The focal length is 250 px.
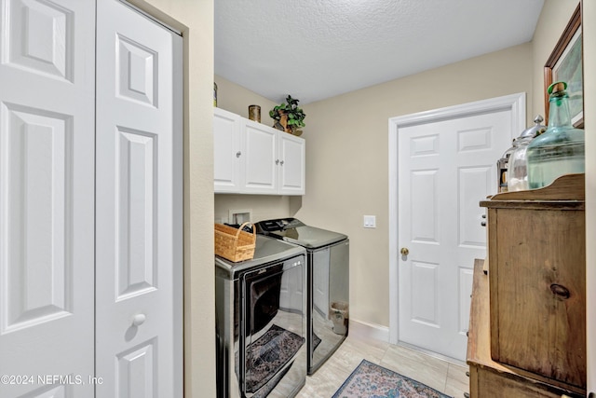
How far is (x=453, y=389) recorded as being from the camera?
1.78 meters

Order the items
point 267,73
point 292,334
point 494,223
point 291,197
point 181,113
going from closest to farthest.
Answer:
point 494,223 < point 181,113 < point 292,334 < point 267,73 < point 291,197

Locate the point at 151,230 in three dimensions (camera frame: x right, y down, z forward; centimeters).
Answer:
(-59, 13, 100)

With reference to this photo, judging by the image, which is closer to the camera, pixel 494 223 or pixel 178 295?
pixel 494 223

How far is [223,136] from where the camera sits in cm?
188

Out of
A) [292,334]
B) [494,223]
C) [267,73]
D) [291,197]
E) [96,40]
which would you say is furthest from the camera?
[291,197]

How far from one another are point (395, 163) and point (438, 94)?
2.13 ft

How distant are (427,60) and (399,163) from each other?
84cm

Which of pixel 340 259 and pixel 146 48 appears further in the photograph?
pixel 340 259

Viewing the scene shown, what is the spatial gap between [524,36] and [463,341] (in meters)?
2.29

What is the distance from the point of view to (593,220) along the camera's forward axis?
0.50 meters

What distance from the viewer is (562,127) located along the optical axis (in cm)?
67

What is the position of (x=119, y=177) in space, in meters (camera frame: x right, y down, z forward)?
(-0.65, -0.08, 0.91)

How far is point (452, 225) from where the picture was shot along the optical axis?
2074 millimetres

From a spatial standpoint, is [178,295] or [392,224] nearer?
[178,295]

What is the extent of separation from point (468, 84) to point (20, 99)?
8.35ft

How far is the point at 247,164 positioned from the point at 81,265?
55.2 inches

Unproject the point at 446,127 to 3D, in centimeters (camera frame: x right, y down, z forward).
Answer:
(125, -60, 209)

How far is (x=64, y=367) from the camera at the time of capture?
79cm

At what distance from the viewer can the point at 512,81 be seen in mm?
1798

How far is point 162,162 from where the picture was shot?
1.03 metres

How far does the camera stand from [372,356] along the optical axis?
2.15 meters

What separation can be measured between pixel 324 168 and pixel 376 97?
0.86 m
